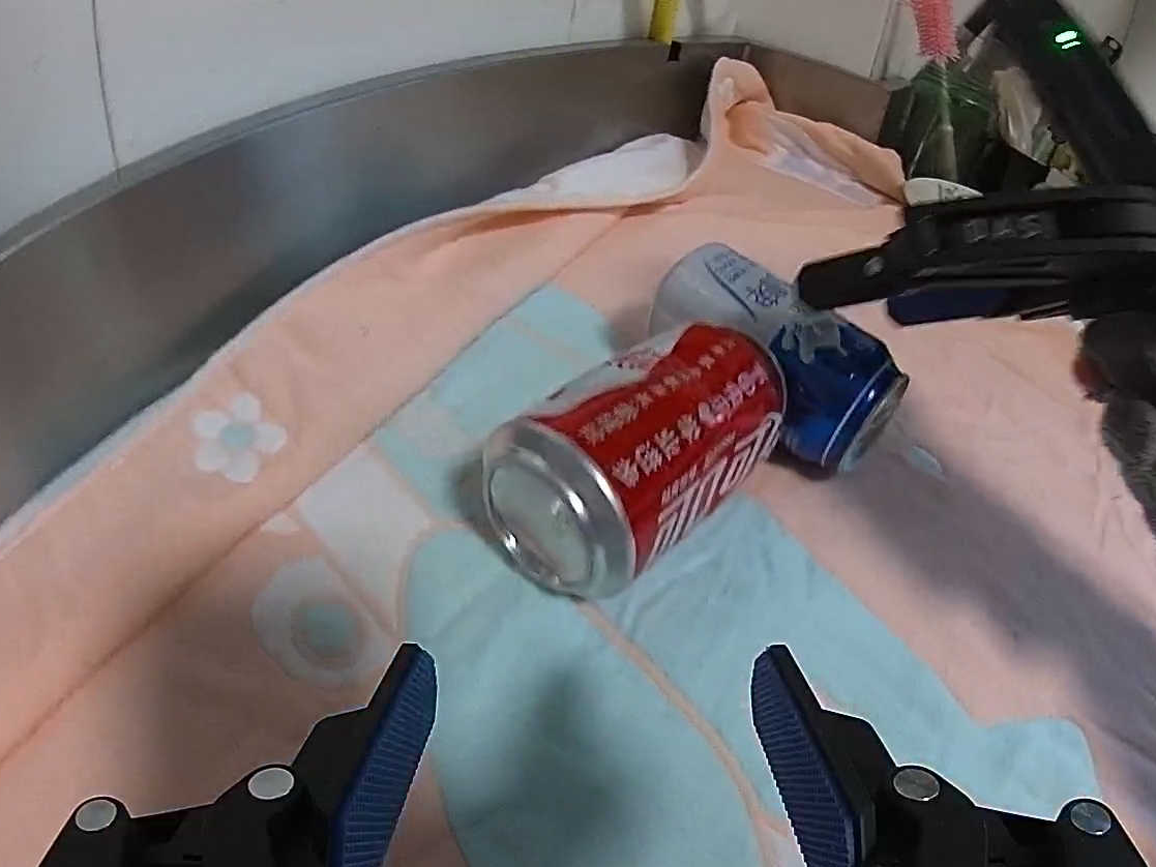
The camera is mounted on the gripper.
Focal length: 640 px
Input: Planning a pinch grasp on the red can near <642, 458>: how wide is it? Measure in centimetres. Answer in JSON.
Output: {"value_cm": 6.0}
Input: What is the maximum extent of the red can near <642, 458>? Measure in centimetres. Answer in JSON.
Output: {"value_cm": 12.0}
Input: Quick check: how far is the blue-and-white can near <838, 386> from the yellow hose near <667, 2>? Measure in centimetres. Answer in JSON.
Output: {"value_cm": 41.7}
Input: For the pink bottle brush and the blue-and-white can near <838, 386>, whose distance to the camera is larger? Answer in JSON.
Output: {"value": "pink bottle brush"}
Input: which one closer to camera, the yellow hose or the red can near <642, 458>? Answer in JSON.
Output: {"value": "red can"}
